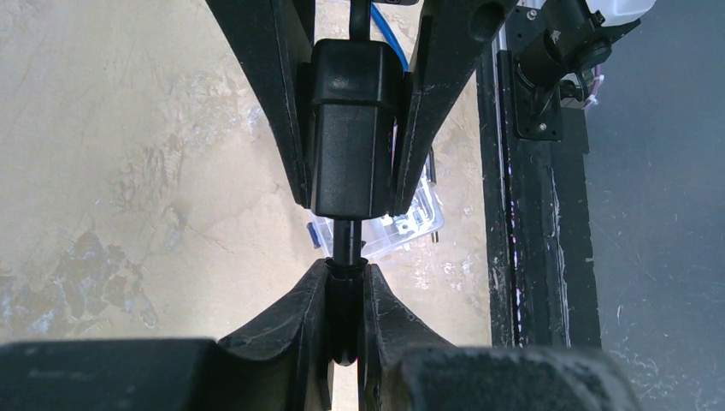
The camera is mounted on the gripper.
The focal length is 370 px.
how far behind the point at (397, 184), depth-wise, is the point at (27, 68)? 25.5 centimetres
What's the range from the camera to the point at (616, 30)? 38.0 centimetres
What's the depth of the point at (163, 150) in this frame? 39.6 centimetres
Check which of the point at (161, 243) and the point at (679, 123) is farther from the camera. the point at (679, 123)
What's the straight distance from the point at (539, 48) over to the point at (163, 150)? 46.2 centimetres
Checking: how far is the point at (539, 48) from my camera right now? 45.9 centimetres
Could you work out the distance between the point at (161, 243) and the point at (616, 30)? 52.2 centimetres
